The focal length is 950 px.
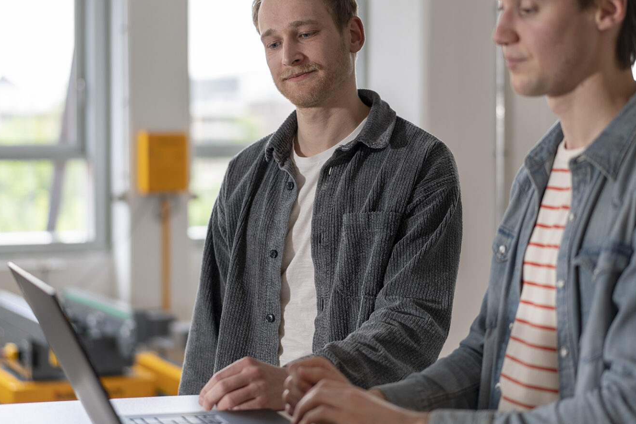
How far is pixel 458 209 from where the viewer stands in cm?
185

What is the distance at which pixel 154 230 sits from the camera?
5734mm

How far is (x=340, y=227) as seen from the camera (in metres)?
1.87

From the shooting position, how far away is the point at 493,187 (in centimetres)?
464

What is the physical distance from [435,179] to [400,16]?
2.82 m

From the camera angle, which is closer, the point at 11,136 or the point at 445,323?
the point at 445,323

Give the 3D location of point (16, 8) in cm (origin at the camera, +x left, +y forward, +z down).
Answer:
(185, 580, -125)

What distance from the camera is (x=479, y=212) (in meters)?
4.62

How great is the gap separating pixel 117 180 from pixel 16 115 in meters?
0.74

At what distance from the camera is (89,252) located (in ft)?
19.6

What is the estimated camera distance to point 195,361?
207 cm

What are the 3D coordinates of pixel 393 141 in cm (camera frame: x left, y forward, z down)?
(-15, 191, -14)

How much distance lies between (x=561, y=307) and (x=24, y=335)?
360cm

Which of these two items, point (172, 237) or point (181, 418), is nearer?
point (181, 418)

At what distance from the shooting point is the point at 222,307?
206cm

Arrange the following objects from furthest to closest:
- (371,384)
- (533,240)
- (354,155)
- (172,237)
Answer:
(172,237)
(354,155)
(371,384)
(533,240)

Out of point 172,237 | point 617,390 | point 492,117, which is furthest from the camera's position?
point 172,237

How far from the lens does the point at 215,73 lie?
243 inches

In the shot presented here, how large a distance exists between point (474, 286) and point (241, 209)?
8.94 feet

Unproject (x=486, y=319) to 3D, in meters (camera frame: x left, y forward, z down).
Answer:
(-0.25, 1.43, 0.16)

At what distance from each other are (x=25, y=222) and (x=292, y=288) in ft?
14.4

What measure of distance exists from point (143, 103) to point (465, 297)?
90.4 inches

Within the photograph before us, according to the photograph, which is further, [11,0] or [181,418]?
[11,0]
